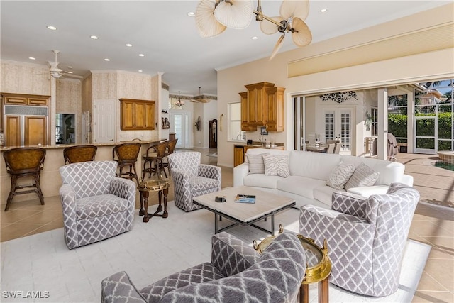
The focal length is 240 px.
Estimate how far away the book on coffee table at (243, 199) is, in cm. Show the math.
Opposite edges: (235, 198), (255, 199)
Actual span ≈ 25.8 cm
Apparent span = sqrt((255 - 235)^2 + (199 - 198)^2) = 20 px
Depth = focal length * actual span / apparent span = 240 * 25.8 / 20 = 309.6 cm
